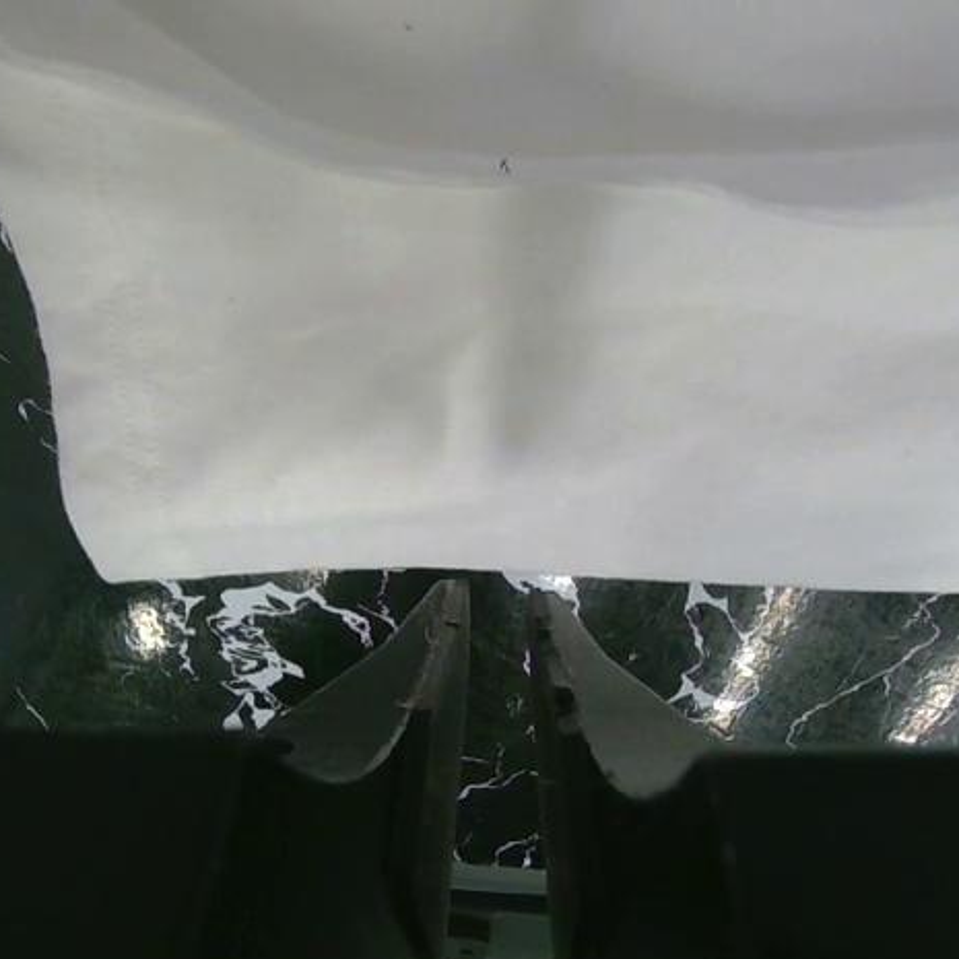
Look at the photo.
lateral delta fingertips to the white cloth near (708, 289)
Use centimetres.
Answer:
Right 3.9 centimetres.
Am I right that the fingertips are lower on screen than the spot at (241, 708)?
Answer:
No.
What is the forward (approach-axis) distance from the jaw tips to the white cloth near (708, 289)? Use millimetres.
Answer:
~46 millimetres.
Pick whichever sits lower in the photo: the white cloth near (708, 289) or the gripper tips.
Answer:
The gripper tips.
